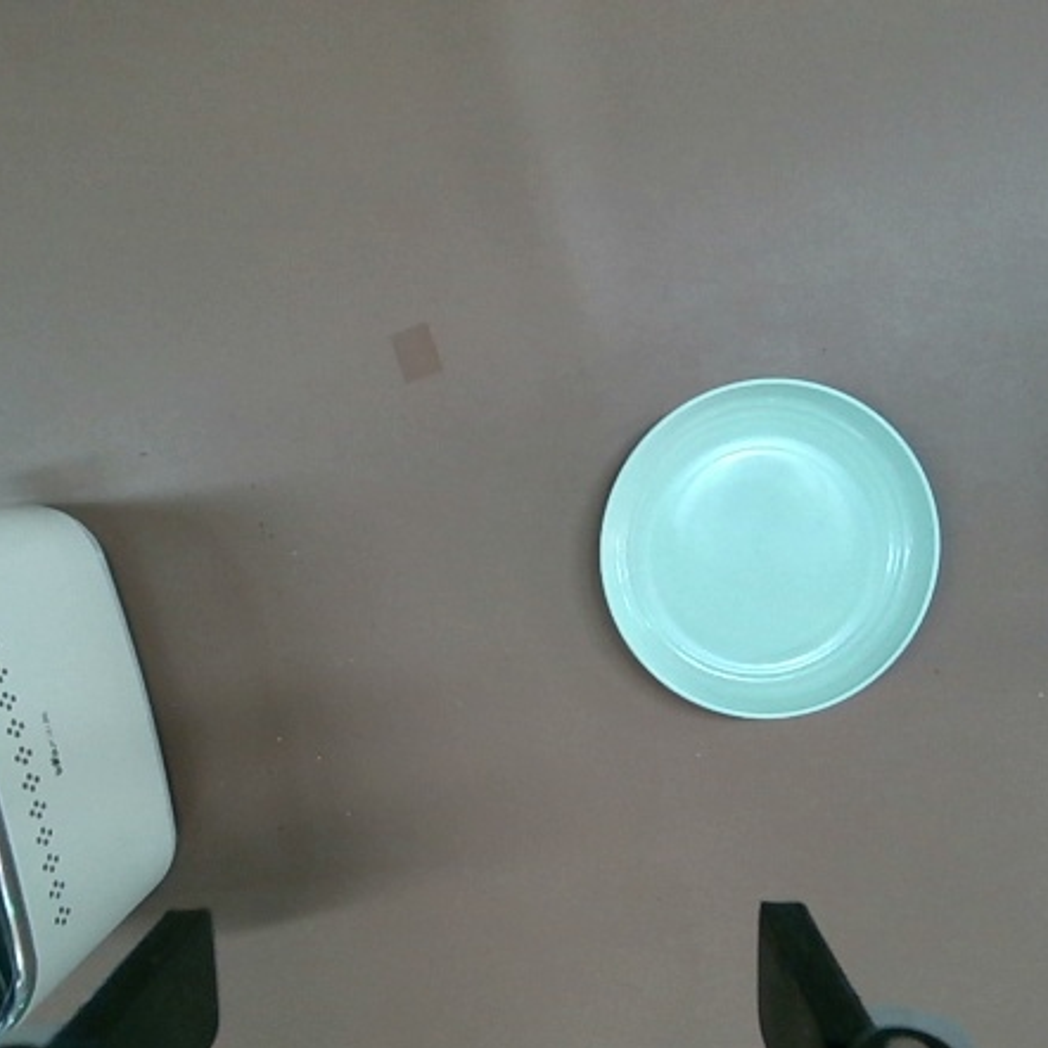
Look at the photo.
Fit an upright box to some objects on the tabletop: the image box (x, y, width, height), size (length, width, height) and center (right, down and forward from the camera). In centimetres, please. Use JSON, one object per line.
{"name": "mint green plate", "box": [600, 379, 339, 339], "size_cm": [19.5, 19.4, 1.7], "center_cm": [14.5, 1.6, 54.5]}

